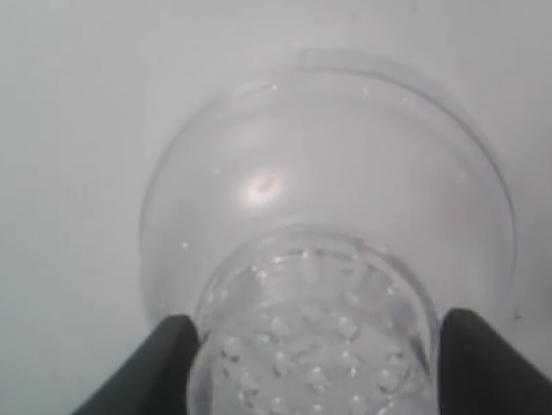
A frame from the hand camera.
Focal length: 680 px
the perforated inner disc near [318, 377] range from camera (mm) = 110
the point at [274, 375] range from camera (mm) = 110
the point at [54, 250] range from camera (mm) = 187
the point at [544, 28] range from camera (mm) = 152
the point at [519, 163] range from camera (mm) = 163
